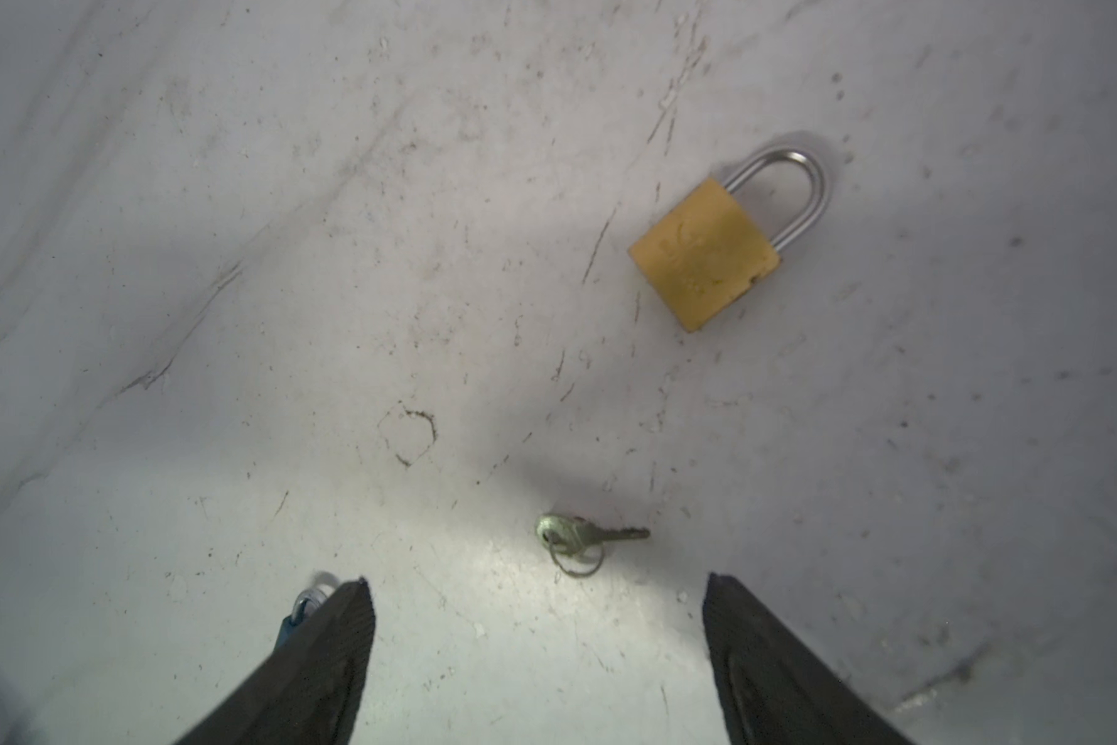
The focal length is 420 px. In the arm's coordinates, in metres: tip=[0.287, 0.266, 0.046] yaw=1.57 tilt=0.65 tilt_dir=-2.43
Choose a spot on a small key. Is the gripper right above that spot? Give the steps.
Small key: at (568, 536)
Spot straight below the gripper: (574, 548)
Error right in the image ~ -0.002 m
Error up in the image ~ 0.003 m
Image right, in the arm's axes = (cos(yaw), sin(yaw)) = (cos(1.57), sin(1.57)) = (0.001, 1.000)
Image up, in the arm's axes = (-sin(yaw), cos(yaw)) = (-1.000, 0.001)
Move = error right * image right + error up * image up = -0.002 * (0.001, 1.000) + 0.003 * (-1.000, 0.001) = (-0.003, -0.002) m
New position = tip + move = (0.287, 0.266) + (-0.003, -0.002) = (0.284, 0.264) m
Length of the move = sqrt((-0.003)**2 + (-0.002)**2) = 0.004 m
Lined up (within 0.02 m)? 0.004 < 0.02, so yes
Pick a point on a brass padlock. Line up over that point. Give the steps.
Brass padlock: at (702, 254)
Spot straight below the gripper: (574, 548)
Error right in the image ~ 0.035 m
Error up in the image ~ 0.072 m
Image right, in the arm's axes = (cos(yaw), sin(yaw)) = (cos(1.57), sin(1.57)) = (0.001, 1.000)
Image up, in the arm's axes = (-sin(yaw), cos(yaw)) = (-1.000, 0.001)
Move = error right * image right + error up * image up = 0.035 * (0.001, 1.000) + 0.072 * (-1.000, 0.001) = (-0.072, 0.035) m
New position = tip + move = (0.287, 0.266) + (-0.072, 0.035) = (0.215, 0.301) m
Length of the move = sqrt((-0.072)**2 + 0.035**2) = 0.080 m
Already lined up (within 0.02 m)? 0.080 >= 0.02, so no
